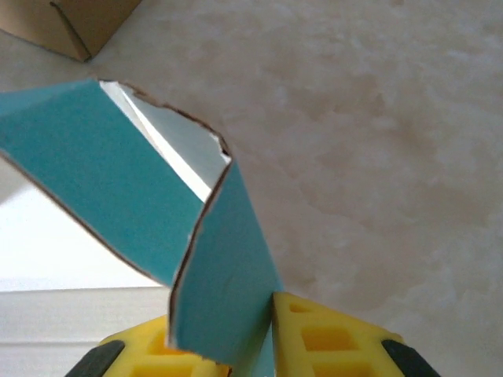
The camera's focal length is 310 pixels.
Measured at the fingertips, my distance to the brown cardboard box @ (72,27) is twenty-five centimetres.
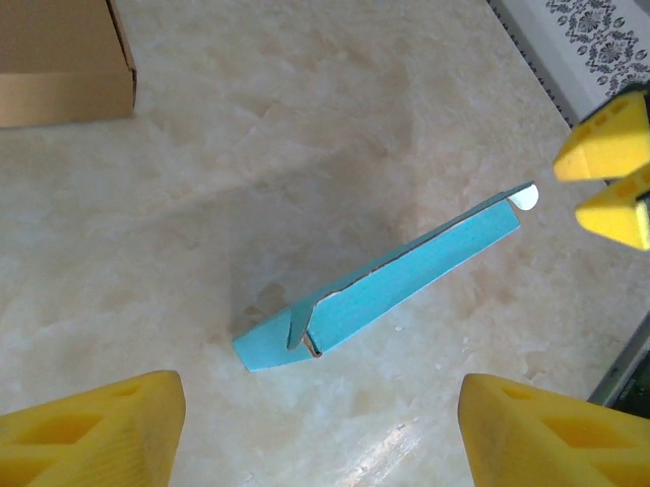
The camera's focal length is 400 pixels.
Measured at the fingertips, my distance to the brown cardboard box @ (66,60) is thirty centimetres.
